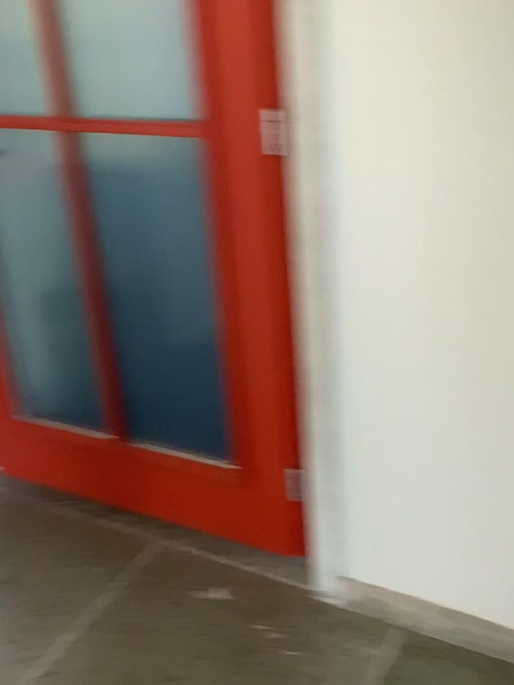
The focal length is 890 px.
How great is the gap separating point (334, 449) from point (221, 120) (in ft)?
2.44

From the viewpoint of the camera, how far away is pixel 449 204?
1.60 metres

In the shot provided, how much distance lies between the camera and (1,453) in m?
2.60

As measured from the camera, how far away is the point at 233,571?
226cm

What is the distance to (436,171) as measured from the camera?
5.21 feet

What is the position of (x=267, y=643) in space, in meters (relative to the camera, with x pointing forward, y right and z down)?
(2.04, 0.02, 0.69)

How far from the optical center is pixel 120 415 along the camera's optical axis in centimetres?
235

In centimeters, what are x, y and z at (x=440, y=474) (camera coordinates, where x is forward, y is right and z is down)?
(187, 38, 28)

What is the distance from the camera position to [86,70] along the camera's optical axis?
1.95 meters

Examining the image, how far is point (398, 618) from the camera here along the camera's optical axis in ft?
6.75

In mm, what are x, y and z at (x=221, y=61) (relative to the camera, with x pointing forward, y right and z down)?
(1759, -71, -553)

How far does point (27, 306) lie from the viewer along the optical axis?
2.32 metres

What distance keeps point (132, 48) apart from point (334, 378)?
81 cm

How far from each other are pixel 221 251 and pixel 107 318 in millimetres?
440

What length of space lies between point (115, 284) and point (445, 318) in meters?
0.86

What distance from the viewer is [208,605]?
216 cm
